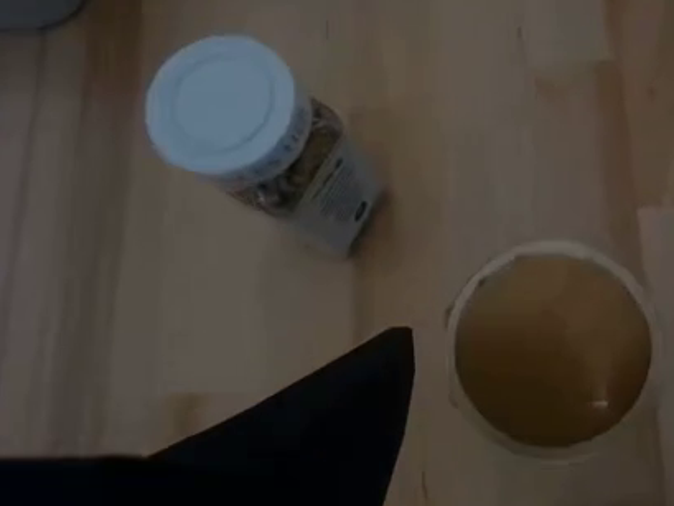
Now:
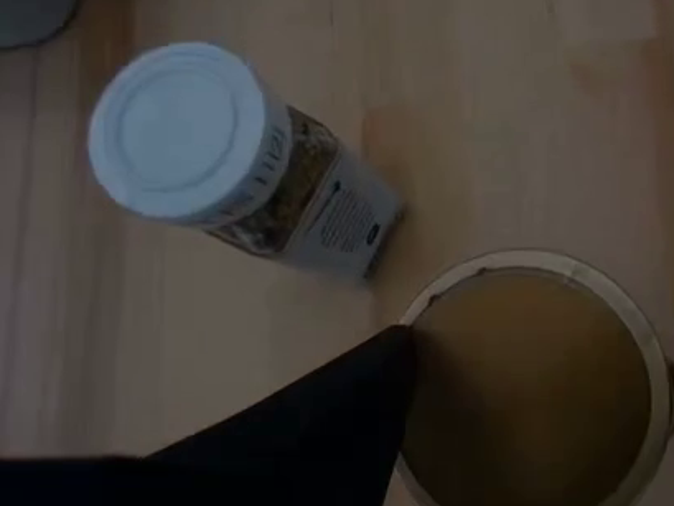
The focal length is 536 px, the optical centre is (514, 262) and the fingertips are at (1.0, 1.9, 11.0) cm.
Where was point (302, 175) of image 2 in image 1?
[314, 150]
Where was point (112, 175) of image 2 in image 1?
[165, 135]
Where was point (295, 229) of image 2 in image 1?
[304, 196]
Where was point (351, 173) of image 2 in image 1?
[349, 155]
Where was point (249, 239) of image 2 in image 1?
[267, 200]
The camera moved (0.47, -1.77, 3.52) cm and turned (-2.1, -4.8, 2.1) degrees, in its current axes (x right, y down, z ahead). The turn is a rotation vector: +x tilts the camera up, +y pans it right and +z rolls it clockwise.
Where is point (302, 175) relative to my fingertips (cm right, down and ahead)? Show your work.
Match in image 1: (314, 150)
Lens distortion: small
Corrected for the turn = (314, 150) rotated by (2.1, 4.8, -2.1) degrees = (358, 139)
Disparity in x = 358 - 302 = 56 px
Pixels from centre = 358 - 514 = -156 px
Depth = (focal length × move right - pixels from centre × move ahead) / disparity = (536 × 0.47 - (-156) × 3.52) / 56 = (251.92 - (-549.12)) / 56 = 801.04 / 56 = 14.3 cm
Right of the camera = (x - centre x) × depth / focal length = (302 - 514) × 14.3 / 536 = -5.7 cm
Down from the camera = (y - centre y) × depth / focal length = (175 - 262) × 14.3 / 536 = -2.3 cm
From the fingertips = (right, down, depth) - fingertips = (-5.7, -2.3, 14.3) - (1.0, 1.9, 11.0) = (-6.7, -4.2, 3.3) cm
Between the fingers? no
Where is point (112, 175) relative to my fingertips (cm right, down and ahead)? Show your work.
Match in image 1: (165, 135)
Lens distortion: small
Corrected for the turn = (165, 135) rotated by (2.1, 4.8, -2.1) degrees = (219, 132)
Disparity in x = 219 - 112 = 107 px
Pixels from centre = 219 - 514 = -295 px
Depth = (focal length × move right - pixels from centre × move ahead) / disparity = (536 × 0.47 - (-295) × 3.52) / 107 = (251.92 - (-1038.4)) / 107 = 1290.32 / 107 = 12.1 cm
Right of the camera = (x - centre x) × depth / focal length = (112 - 514) × 12.1 / 536 = -9.1 cm
Down from the camera = (y - centre y) × depth / focal length = (175 - 262) × 12.1 / 536 = -2.0 cm
From the fingertips = (right, down, depth) - fingertips = (-9.1, -2.0, 12.1) - (1.0, 1.9, 11.0) = (-10.1, -3.9, 1.1) cm
Between the fingers? no
